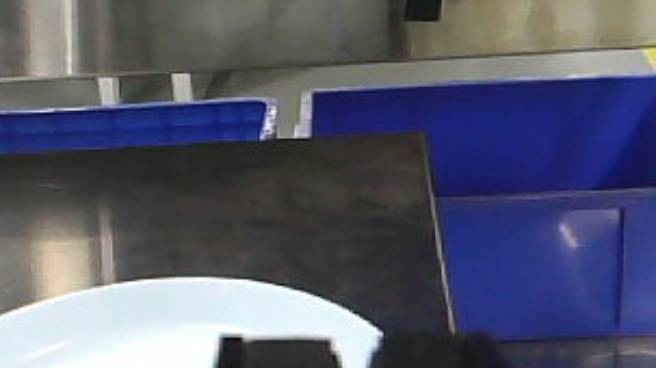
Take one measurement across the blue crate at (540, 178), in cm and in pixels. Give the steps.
True span ~ 29.9 cm
Endpoints: (536, 82), (548, 337)
Apparent span = sqrt((548 - 536)**2 + (337 - 82)**2) = 255 px
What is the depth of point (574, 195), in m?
1.068
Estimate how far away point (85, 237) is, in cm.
48.9
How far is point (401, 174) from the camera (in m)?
0.528
